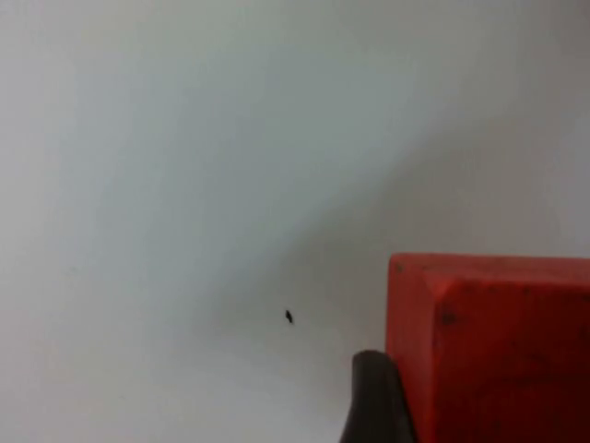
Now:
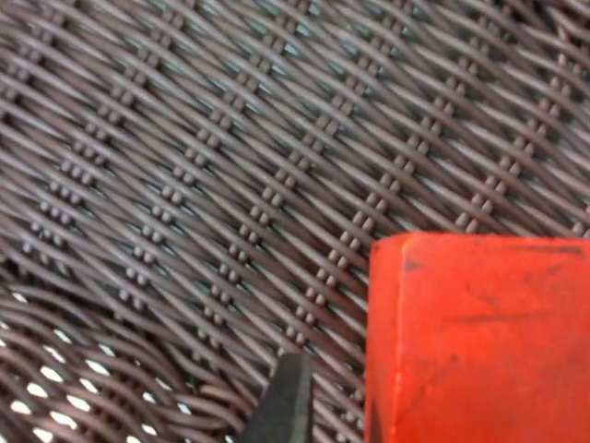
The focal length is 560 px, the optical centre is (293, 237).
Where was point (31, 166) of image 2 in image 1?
out of view
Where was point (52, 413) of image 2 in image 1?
out of view
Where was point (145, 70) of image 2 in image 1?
out of view
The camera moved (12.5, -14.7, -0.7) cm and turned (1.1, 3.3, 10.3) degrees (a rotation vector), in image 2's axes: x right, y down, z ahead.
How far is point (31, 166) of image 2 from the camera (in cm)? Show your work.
Same point in image 1: out of view, so can't triangulate
Depth by eye ≈ 16.1 cm
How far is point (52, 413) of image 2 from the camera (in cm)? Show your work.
Same point in image 1: out of view, so can't triangulate
Depth by eye ≈ 15.8 cm
